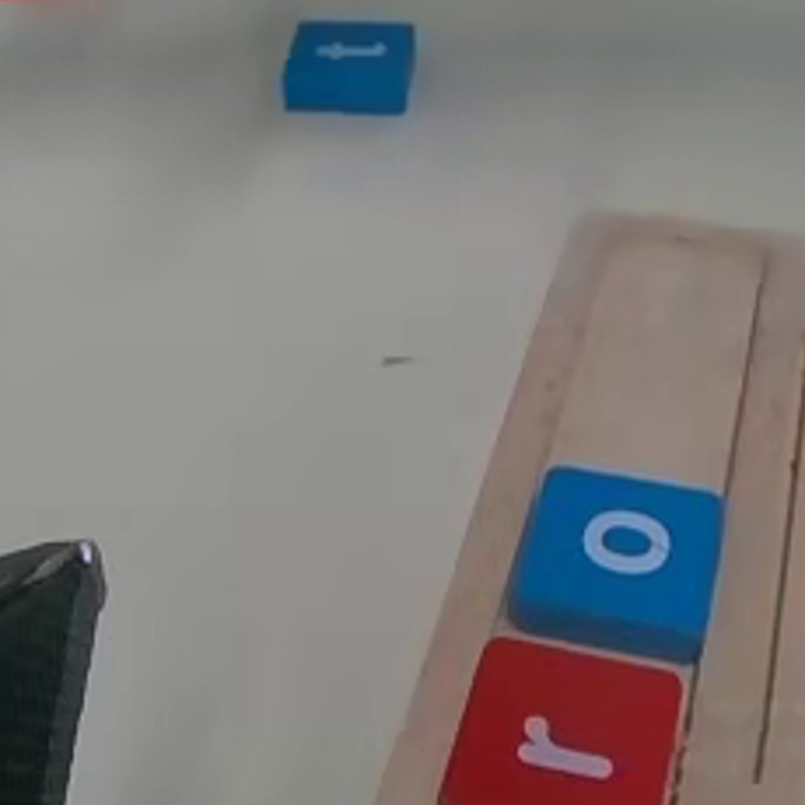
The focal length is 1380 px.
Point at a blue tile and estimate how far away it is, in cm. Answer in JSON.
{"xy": [621, 554], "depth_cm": 21.1}
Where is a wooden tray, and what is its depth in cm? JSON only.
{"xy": [691, 344], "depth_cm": 25.4}
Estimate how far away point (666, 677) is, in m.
0.195
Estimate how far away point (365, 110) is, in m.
0.310
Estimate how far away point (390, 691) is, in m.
0.203
